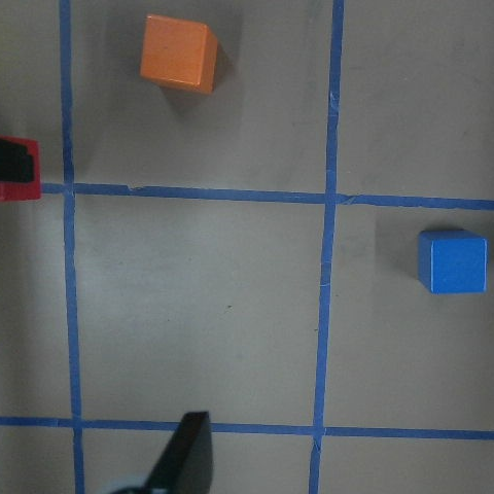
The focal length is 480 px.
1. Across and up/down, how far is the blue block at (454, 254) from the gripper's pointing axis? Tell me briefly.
Shift 10.5 cm to the right and 2.3 cm up.
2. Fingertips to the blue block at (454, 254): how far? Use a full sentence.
Measured from the fingertips, the blue block at (454, 254) is 27.8 cm away.
